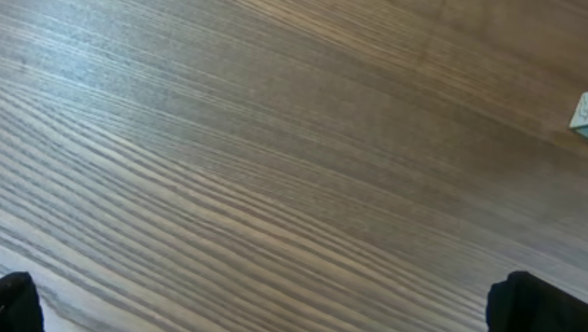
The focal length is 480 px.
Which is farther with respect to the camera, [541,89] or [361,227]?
[541,89]

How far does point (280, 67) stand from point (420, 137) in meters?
0.113

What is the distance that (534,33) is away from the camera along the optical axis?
0.365 metres

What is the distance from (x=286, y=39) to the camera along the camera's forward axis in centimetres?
34.0

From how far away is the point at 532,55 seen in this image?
0.363 meters

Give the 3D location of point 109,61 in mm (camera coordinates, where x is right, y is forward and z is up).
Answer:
(-129, 323, 73)

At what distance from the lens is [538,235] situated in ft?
1.163

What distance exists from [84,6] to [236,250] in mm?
201

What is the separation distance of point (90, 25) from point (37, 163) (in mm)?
101

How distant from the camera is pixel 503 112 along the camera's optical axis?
358mm

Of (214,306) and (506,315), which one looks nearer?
(506,315)

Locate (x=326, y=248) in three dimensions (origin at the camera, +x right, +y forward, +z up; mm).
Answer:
(22, 335, -56)

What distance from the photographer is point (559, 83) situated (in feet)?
1.196

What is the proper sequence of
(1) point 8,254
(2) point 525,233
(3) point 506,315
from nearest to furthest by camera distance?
(3) point 506,315 < (1) point 8,254 < (2) point 525,233

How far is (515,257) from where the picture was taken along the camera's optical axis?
1.152 ft

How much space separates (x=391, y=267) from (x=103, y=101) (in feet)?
0.752

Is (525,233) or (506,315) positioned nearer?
(506,315)

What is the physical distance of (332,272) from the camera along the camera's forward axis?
334mm

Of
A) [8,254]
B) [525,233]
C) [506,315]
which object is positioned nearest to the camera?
[506,315]

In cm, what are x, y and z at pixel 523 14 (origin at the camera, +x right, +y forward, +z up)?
(17.6, 36.5, 11.7)

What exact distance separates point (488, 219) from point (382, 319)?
10.4cm

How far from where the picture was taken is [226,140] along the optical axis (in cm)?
33.0
